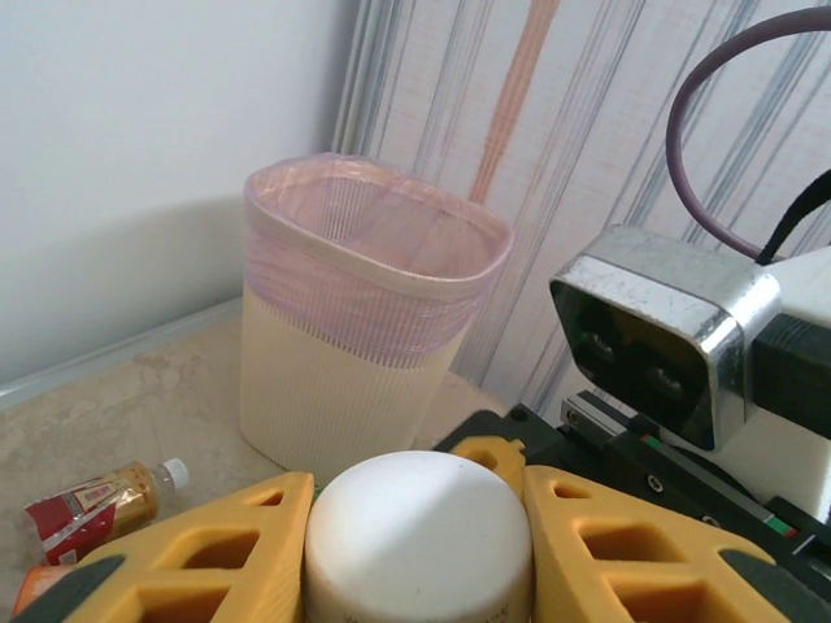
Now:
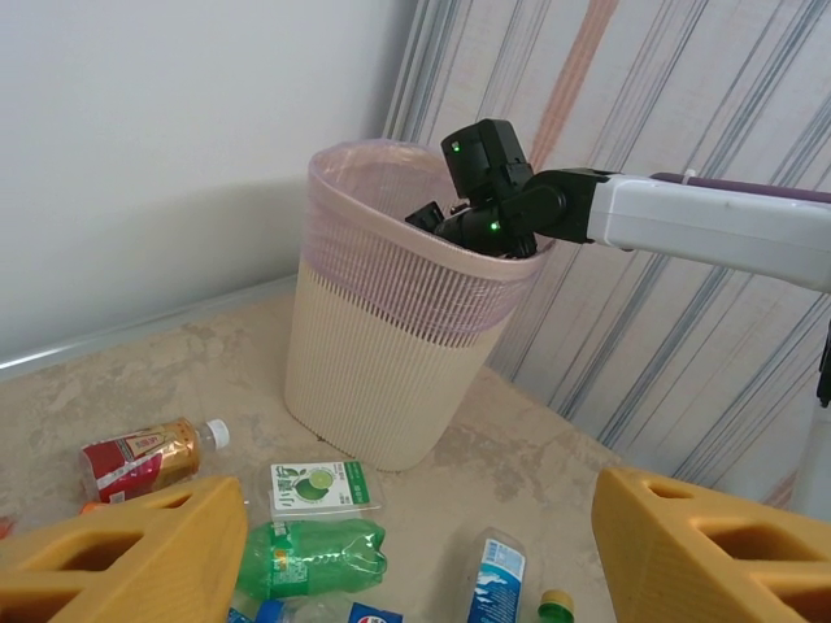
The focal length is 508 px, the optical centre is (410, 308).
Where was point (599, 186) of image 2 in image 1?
moved
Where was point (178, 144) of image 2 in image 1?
[115, 169]
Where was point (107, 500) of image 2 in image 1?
[56, 562]
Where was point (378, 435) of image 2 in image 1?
[344, 460]
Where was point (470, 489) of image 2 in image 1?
hidden
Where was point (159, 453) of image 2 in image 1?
[111, 503]
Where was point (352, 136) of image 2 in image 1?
[301, 147]
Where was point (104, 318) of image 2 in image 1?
[48, 355]
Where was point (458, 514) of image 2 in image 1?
hidden
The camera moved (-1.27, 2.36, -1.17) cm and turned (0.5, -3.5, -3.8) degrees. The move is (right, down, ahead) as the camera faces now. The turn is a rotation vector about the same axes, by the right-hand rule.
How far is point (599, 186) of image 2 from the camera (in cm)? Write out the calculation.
In image 1: it moved, so can't triangulate
Depth ≈ 40.4 cm
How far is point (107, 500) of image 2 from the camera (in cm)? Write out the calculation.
In image 1: (56, 562)
Lens distortion: small
Without the rotation = (56, 562) rotated by (-0.5, 3.5, 3.8) degrees = (84, 535)
Disparity in y = 535 - 500 = 35 px
Pixels from centre = 535 - 308 = 227 px
Depth = (focal length × move down - pixels from centre × move ahead) / disparity = (508 × 2.36 - 227 × (-1.17)) / 35 = (1198.88 - (-265.59)) / 35 = 1464.47 / 35 = 41.8 cm
